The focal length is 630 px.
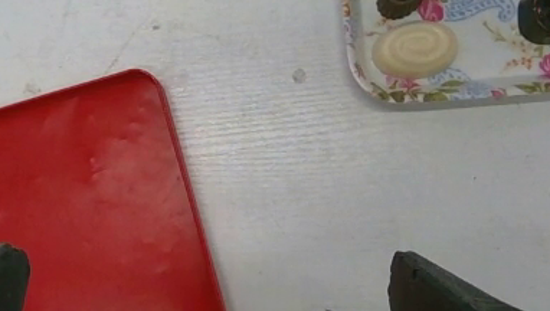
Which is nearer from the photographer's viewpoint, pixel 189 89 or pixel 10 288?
pixel 10 288

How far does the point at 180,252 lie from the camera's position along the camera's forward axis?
0.307 metres

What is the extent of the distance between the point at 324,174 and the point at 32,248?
6.04 inches

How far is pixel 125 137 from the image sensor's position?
1.023 ft

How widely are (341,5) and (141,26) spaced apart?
0.330 feet

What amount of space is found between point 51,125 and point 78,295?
0.289 feet

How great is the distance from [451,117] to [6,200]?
22.7cm

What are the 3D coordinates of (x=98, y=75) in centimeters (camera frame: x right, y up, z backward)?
(-9.0, 4.1, -31.5)

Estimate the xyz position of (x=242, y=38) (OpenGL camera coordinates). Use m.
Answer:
(-0.017, 0.058, -0.315)

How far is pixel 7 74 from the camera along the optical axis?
12.44 inches

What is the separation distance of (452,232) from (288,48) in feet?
0.395

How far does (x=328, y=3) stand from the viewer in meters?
0.316

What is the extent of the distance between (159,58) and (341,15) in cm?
9.3

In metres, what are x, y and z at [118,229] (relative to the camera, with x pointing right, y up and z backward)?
(-0.079, -0.038, -0.309)

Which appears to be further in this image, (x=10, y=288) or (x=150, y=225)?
(x=150, y=225)

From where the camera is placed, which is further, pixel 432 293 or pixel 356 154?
pixel 356 154

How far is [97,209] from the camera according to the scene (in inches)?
12.19

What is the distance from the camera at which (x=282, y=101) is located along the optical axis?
31.3 centimetres

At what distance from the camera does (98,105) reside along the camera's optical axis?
0.313 metres

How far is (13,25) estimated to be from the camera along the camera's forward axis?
318 mm

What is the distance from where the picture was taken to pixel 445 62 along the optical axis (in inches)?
11.88
